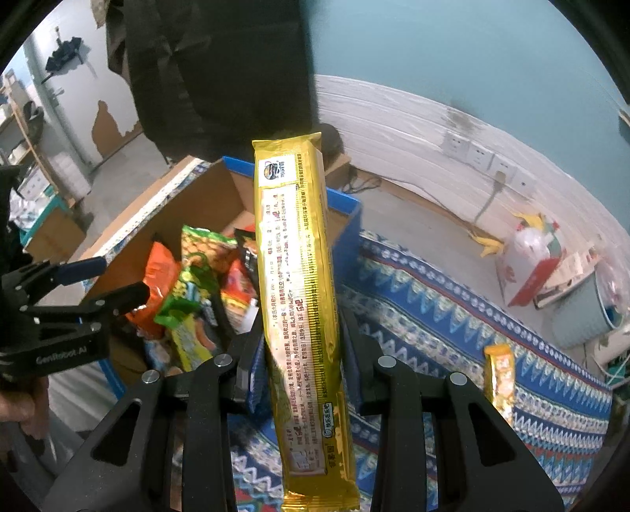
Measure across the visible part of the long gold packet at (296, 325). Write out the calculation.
Real span ≈ 3.1 cm
Endpoints: (263, 329), (338, 321)
Apparent span = √((338 - 263)² + (329 - 321)²) = 75 px
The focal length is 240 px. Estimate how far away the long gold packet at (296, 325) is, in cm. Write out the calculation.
Depth = focal length · real span / apparent span = 240 · 3.1 / 75 = 9.9 cm
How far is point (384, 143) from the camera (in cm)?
77.7
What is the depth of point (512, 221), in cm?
59.7
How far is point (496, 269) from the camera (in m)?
0.657
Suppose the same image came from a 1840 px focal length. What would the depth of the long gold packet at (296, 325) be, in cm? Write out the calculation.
Depth = focal length · real span / apparent span = 1840 · 3.1 / 75 = 76.1 cm
